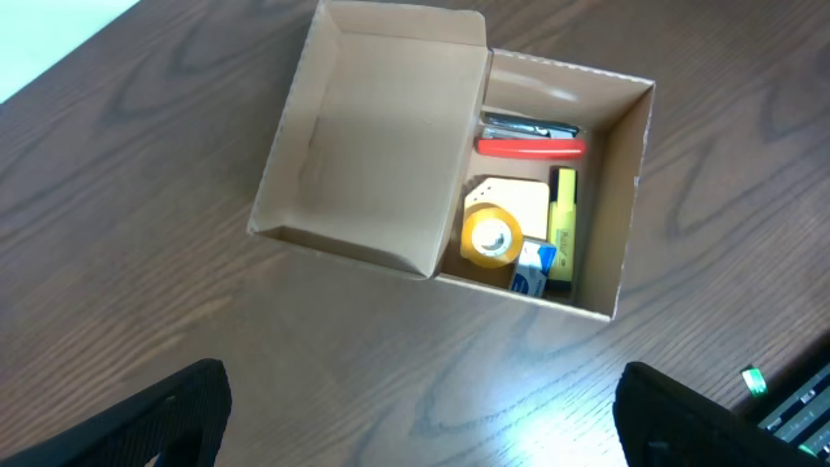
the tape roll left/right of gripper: Right.
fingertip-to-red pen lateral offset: 0.08 m right.
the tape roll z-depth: 0.39 m.
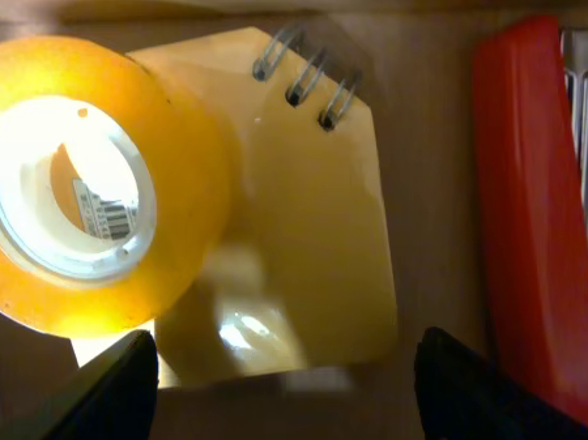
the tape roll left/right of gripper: Left.
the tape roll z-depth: 0.08 m.
